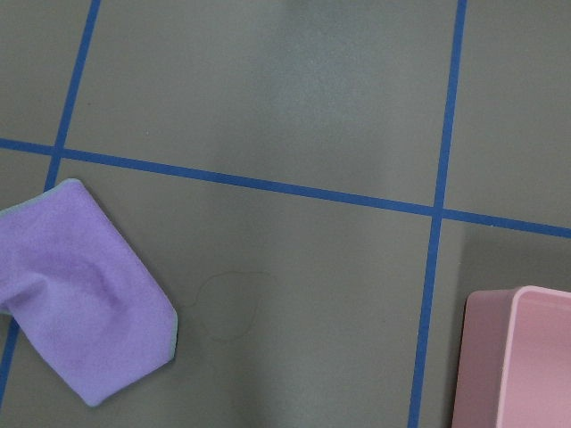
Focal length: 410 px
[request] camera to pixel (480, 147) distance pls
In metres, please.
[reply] 0.434 m.
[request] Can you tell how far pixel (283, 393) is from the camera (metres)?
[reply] 0.402 m.
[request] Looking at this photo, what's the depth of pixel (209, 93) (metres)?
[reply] 0.440 m.
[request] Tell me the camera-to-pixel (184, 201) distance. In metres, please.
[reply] 0.425 m.
